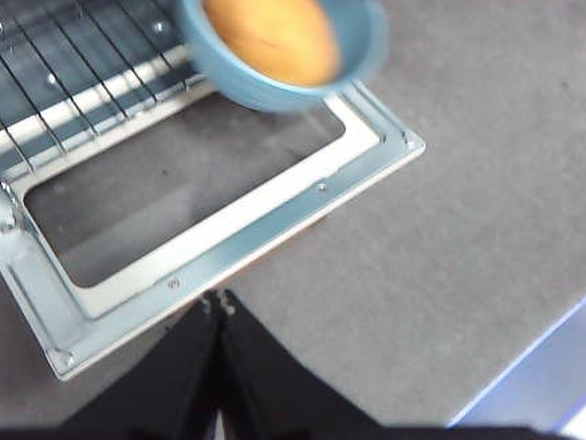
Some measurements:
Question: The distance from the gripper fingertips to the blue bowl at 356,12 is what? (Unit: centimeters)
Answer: 31.4

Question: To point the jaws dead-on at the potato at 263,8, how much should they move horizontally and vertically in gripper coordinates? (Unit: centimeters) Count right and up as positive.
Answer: [+2.6, +4.3]

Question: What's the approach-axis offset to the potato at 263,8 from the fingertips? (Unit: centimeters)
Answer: 27.5

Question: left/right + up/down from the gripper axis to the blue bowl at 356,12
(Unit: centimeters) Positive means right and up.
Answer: [+8.7, +3.9]

